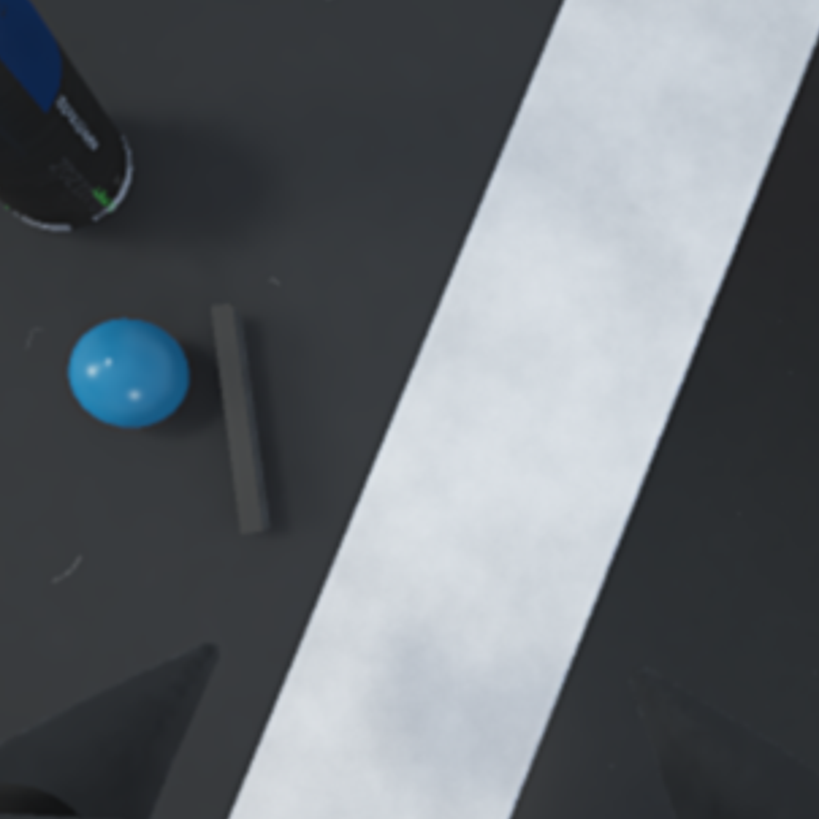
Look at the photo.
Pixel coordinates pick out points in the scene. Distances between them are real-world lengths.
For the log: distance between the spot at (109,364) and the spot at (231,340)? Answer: ~44 mm.
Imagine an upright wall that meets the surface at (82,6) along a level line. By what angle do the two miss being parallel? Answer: ~90°.
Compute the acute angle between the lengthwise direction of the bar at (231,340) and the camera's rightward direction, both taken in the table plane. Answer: ~81°.
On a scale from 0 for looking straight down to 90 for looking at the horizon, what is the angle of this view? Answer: ~9°.
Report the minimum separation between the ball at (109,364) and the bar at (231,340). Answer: ~11 mm.
